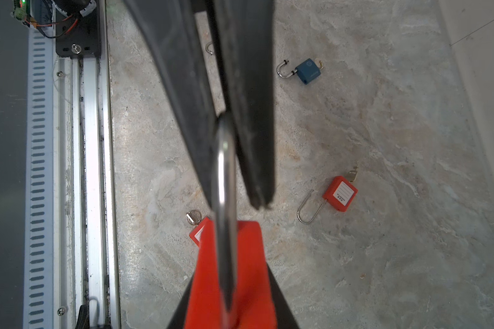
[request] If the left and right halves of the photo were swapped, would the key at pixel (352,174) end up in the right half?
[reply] no
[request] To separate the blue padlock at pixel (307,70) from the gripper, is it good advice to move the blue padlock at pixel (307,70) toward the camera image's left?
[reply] no
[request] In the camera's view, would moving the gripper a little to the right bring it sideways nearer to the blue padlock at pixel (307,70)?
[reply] yes
